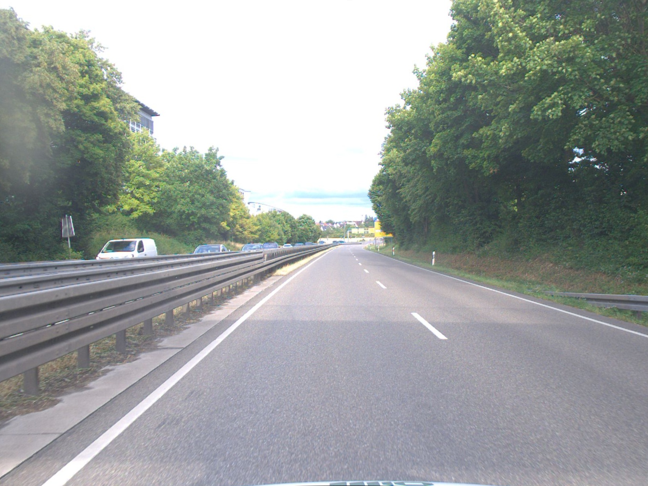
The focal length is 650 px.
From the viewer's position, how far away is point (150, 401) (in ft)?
20.7

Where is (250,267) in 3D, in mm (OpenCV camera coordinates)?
(-2317, 727, 20733)

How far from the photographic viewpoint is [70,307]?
6550 mm

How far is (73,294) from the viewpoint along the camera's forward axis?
21.4 feet

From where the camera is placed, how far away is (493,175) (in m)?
36.9

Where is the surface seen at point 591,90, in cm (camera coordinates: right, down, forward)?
(839, -457, 2019)

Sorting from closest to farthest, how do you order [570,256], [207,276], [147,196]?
[207,276], [570,256], [147,196]

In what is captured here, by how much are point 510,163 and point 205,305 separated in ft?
74.3

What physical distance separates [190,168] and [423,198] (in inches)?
1128

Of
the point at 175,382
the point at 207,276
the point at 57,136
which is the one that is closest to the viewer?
the point at 175,382

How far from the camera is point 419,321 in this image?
12.6 metres

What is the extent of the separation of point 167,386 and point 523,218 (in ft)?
101

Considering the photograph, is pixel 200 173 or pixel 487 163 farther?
pixel 200 173

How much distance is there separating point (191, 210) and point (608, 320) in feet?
208

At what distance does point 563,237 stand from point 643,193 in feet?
23.5

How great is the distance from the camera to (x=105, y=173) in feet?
122

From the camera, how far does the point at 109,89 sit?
1697 inches

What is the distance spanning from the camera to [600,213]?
2647 centimetres

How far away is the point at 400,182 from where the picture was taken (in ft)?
245

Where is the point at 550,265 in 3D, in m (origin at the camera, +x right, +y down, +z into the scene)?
(10.49, 0.99, 29.92)

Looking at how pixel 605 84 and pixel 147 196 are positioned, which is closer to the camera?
pixel 605 84

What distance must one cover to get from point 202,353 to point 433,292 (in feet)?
40.4

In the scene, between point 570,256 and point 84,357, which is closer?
point 84,357
